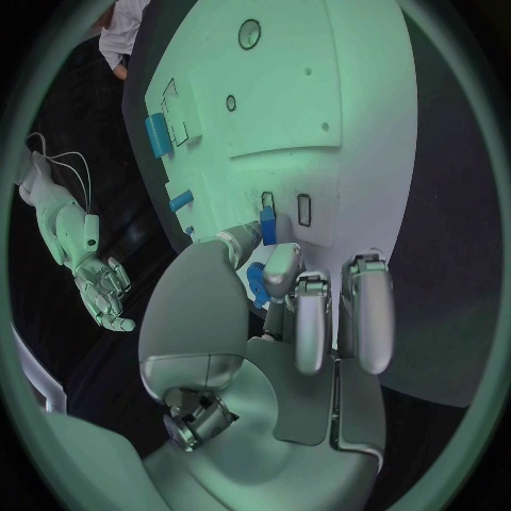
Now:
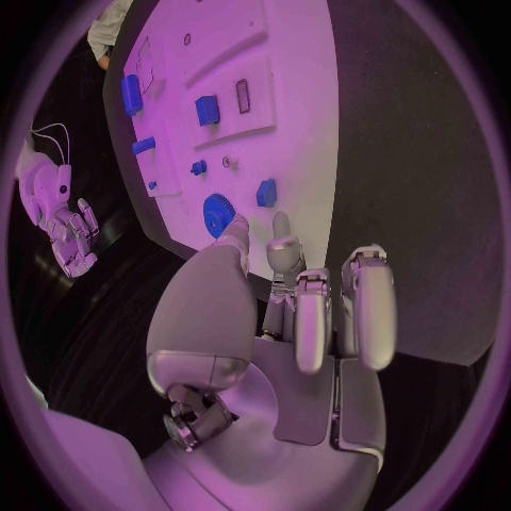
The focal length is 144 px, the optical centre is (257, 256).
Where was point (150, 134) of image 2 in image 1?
[186, 187]
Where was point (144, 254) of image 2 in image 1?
[168, 259]
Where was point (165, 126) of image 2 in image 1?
[203, 183]
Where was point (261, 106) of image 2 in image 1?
[320, 226]
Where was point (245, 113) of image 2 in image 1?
[302, 224]
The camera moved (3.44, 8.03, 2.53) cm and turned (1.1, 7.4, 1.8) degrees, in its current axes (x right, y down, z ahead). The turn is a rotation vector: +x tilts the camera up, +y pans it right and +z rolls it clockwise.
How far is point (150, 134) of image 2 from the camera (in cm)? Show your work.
In image 1: (186, 187)
Lens distortion: too large to triangulate
Depth ~ 17.1 cm
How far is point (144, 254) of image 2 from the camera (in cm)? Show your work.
In image 1: (168, 259)
Lens distortion: too large to triangulate
Depth ~ 99.0 cm
